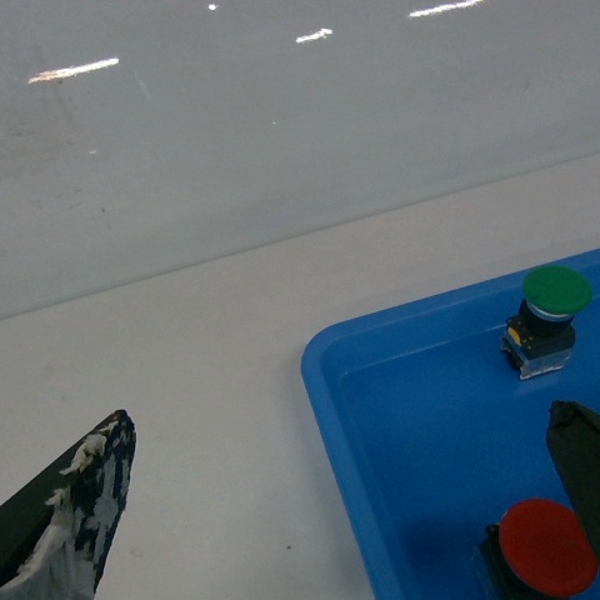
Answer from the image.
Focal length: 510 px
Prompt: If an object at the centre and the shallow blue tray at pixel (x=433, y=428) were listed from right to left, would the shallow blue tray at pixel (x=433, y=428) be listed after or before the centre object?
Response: before

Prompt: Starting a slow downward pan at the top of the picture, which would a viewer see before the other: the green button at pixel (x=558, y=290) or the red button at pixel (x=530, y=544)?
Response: the green button

